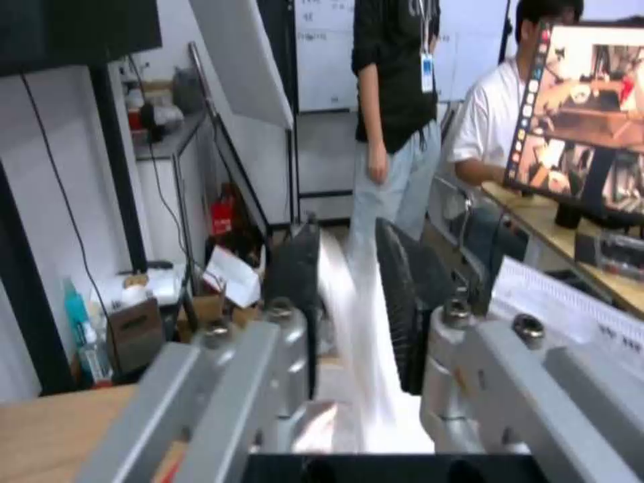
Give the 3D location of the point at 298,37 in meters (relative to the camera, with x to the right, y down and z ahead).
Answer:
(-0.165, -1.036, 2.267)

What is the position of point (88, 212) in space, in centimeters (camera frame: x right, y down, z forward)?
(-69.0, -5.2, 95.9)

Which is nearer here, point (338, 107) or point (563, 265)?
point (563, 265)

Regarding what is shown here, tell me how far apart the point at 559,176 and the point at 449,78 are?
181.9cm

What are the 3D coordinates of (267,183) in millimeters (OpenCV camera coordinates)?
(-452, -327, 2705)

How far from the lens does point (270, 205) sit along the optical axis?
277.2 cm

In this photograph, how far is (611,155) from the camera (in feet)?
3.037

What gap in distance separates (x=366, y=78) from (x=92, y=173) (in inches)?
39.48

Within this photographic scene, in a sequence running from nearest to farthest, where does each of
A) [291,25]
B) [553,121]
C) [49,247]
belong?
[49,247], [553,121], [291,25]

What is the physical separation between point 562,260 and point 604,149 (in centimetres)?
26.3

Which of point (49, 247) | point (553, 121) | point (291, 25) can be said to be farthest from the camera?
point (291, 25)

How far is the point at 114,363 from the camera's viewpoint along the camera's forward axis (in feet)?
2.879

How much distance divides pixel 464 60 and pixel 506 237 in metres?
1.612

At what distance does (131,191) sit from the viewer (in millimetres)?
1163

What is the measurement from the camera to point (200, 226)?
83.33 inches

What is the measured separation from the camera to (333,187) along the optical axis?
2.787 m

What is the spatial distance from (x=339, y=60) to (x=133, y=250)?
68.36 inches

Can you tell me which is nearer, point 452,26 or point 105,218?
point 105,218

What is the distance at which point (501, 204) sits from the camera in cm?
124.4

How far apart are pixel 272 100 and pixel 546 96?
1017 mm

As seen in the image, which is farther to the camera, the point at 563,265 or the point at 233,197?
the point at 233,197

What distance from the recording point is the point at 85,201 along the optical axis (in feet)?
3.089

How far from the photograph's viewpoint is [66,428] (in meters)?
0.540
